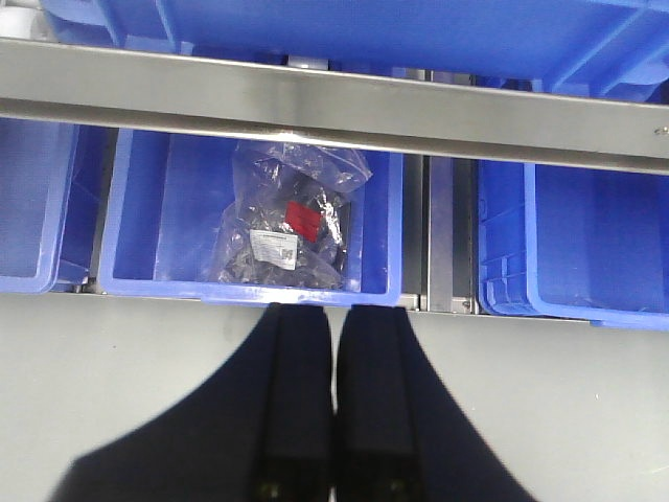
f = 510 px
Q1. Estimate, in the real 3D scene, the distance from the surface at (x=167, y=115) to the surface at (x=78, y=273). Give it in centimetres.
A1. It comes to 54.0 centimetres.

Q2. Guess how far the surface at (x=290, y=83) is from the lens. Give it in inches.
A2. I'd say 11.2 inches.

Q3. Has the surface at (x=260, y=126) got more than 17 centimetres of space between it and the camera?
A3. Yes.

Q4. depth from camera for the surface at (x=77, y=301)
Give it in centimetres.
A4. It's 89.5 centimetres away.

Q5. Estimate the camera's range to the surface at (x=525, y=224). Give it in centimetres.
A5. The surface at (x=525, y=224) sits about 69.9 centimetres away.

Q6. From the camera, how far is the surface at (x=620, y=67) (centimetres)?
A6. Approximately 27.4 centimetres.

